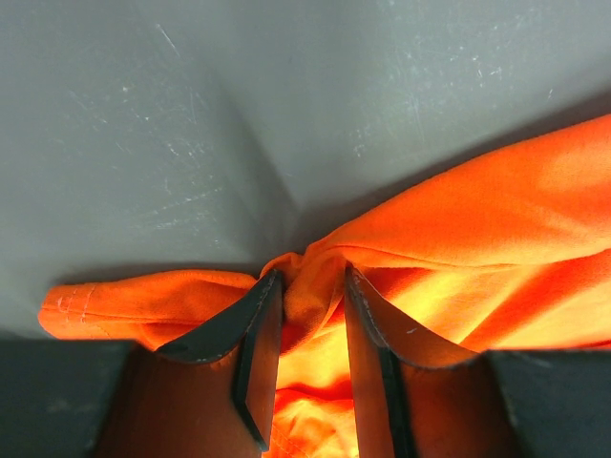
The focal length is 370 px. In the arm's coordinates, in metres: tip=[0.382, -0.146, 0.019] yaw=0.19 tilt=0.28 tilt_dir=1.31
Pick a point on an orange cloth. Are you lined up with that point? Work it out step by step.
Orange cloth: at (477, 219)
Going straight down, the gripper lands at: (312, 277)
Gap right in the image ≈ 0.054 m
Gap up in the image ≈ 0.032 m
Image right, in the arm's axes = (cos(yaw), sin(yaw)) = (cos(0.19), sin(0.19)) = (0.982, 0.189)
Image up, in the arm's axes = (-sin(yaw), cos(yaw)) = (-0.189, 0.982)
Move = gap right × image right + gap up × image up = 0.054 × (0.982, 0.189) + 0.032 × (-0.189, 0.982) = (0.047, 0.042) m
Target = tip + move = (0.382, -0.146) + (0.047, 0.042) = (0.429, -0.104) m
Length of the move = √(0.047² + 0.042²) = 0.063 m
Lined up (within 0.02 m)? 0.063 ≥ 0.02, so no
